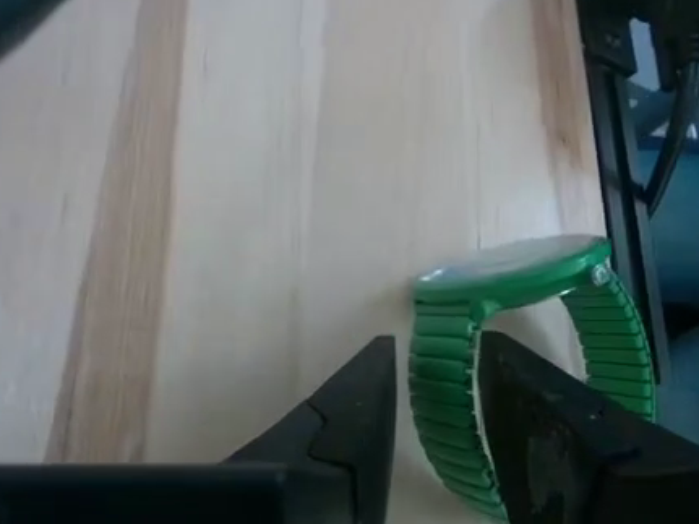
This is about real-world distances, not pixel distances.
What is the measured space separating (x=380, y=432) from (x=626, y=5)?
0.583 ft

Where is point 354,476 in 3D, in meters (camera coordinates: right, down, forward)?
(0.001, 0.023, 0.057)

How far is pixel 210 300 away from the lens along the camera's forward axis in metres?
0.109

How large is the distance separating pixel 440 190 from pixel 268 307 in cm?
5.7

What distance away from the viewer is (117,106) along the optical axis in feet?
0.373

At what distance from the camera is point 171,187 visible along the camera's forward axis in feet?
0.371

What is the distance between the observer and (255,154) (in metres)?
0.123

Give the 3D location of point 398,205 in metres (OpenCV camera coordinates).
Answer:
(0.013, -0.014, 0.134)

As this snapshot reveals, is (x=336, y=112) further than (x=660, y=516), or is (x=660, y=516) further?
(x=336, y=112)

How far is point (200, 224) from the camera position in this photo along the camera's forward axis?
11.3 centimetres

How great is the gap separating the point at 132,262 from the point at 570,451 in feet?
0.279

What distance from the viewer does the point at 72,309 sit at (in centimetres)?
9.9

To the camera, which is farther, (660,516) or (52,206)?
(52,206)

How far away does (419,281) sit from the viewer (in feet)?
0.393

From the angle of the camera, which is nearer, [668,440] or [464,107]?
[668,440]

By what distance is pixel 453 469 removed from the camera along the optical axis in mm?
100

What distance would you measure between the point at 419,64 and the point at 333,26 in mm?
27

